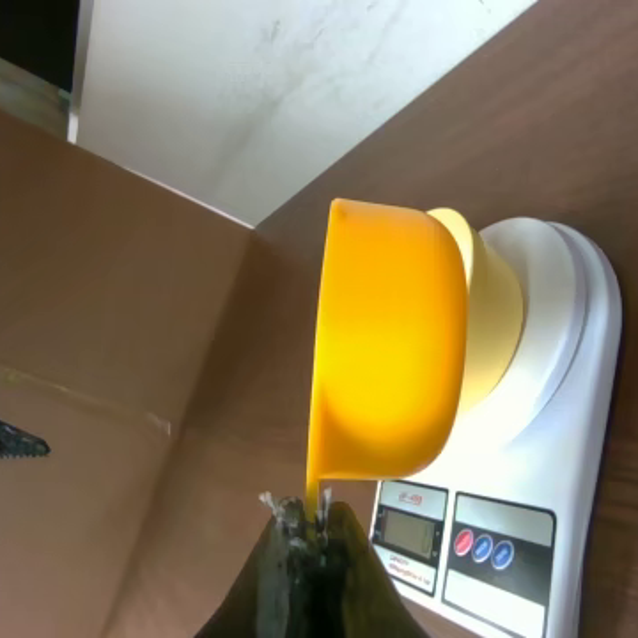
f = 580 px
What distance is the yellow plastic scoop at (389, 362) from the camera at in mm? Format: JSON Answer: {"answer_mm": 105}
In the gripper frame, what is the left/right and up/down move toward the yellow plastic scoop at (389, 362) in mm? Format: JSON Count right and down as positive. Answer: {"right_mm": 12, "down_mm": -20}
